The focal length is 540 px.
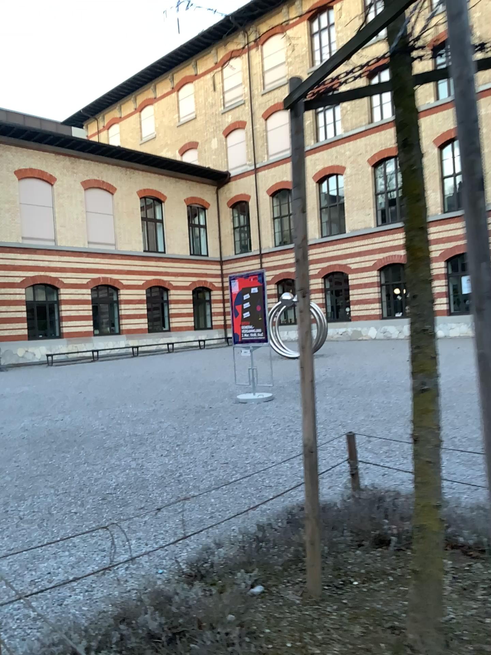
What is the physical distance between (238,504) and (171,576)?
1.63m

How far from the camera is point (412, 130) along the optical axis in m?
2.14

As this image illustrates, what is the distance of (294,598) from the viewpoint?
8.60 feet

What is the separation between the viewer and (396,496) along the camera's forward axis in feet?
11.6

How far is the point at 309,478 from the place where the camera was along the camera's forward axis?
274 centimetres

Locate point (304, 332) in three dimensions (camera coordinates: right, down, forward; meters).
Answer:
(0.28, 0.06, 2.55)

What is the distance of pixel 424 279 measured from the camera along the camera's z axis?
6.90 ft

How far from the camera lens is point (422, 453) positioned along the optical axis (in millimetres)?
2205

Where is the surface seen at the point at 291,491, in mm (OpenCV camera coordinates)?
(364, 1319, 4199)

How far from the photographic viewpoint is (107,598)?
282 cm

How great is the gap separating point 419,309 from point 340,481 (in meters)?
2.43

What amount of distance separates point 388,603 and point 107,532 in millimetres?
2278

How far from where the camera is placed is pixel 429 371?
2061 millimetres

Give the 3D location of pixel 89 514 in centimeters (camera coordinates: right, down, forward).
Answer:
(-126, 158, 443)

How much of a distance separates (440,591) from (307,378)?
3.47ft

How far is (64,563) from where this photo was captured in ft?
11.5
